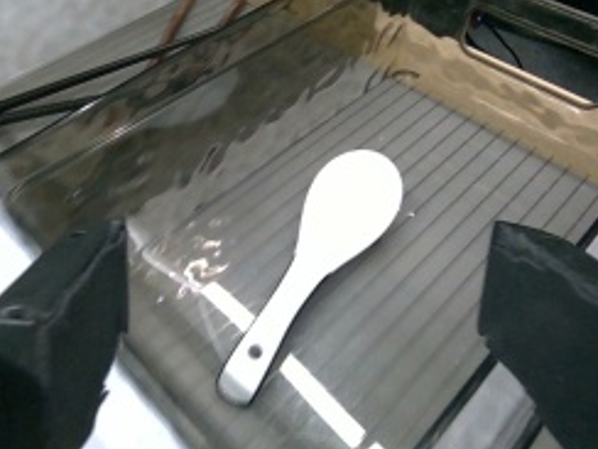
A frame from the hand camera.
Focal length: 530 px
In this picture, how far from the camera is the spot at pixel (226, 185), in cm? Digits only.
28.2
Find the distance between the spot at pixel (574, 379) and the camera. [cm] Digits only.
7.9
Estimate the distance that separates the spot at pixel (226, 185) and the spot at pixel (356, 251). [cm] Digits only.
8.1
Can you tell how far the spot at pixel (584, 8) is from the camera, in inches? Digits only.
53.3
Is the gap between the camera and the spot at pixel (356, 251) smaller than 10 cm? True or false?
false
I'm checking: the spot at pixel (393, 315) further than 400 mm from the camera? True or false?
false
